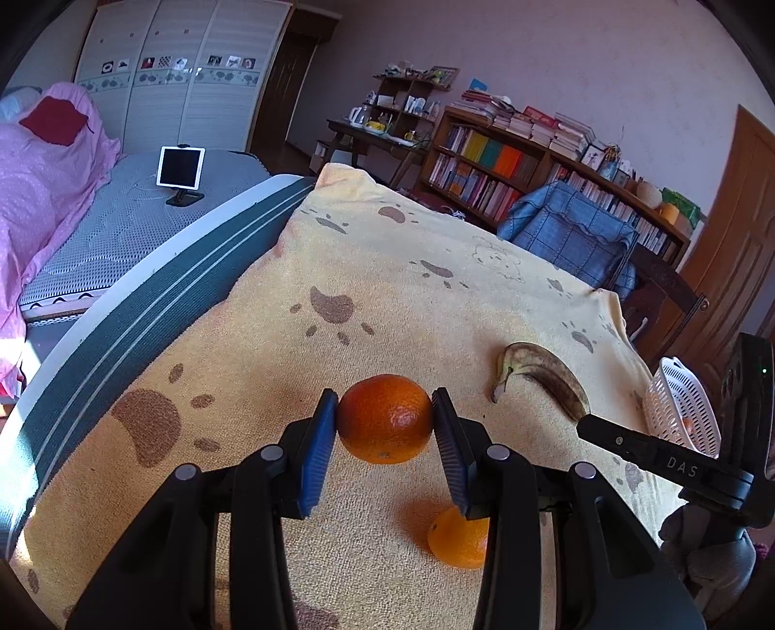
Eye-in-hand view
**Someone sharing the camera's viewpoint is told to glance toward the banana. With 12 o'clock straight ahead, should they glance nearer 9 o'clock or 3 o'clock?
[A] 9 o'clock
[B] 3 o'clock**
[B]

**To slide the banana away from the orange at (386,412), which way should I push it, right or left, from the camera's view?
[A] left
[B] right**
[B]

